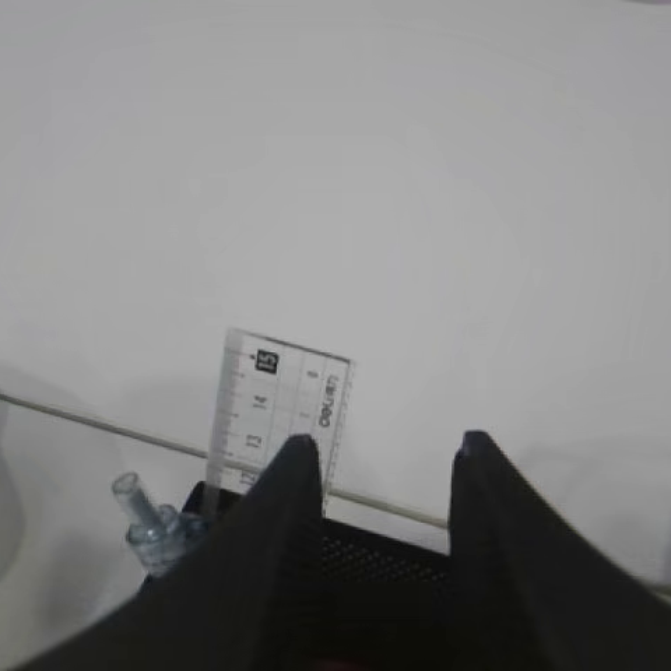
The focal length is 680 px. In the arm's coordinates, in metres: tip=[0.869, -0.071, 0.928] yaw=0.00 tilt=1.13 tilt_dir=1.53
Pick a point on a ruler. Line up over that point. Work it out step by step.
Ruler: pixel (283, 390)
Spot straight below the gripper: (358, 574)
Offset right in the image ≈ -0.020 m
Offset up in the image ≈ 0.027 m
Image right, in the arm's axes = (cos(yaw), sin(yaw)) = (cos(0.00), sin(0.00)) = (1.000, 0.000)
Image up, in the arm's axes = (-sin(yaw), cos(yaw)) = (0.000, 1.000)
Move = offset right · image right + offset up · image up = -0.020 · (1.000, 0.000) + 0.027 · (0.000, 1.000) = (-0.020, 0.027) m
New position = tip + move = (0.869, -0.071) + (-0.020, 0.027) = (0.849, -0.044) m
Length of the move = √((-0.020)² + 0.027²) = 0.034 m
Lined up before moving (within 0.02 m)? 0.034 ≥ 0.02, so no
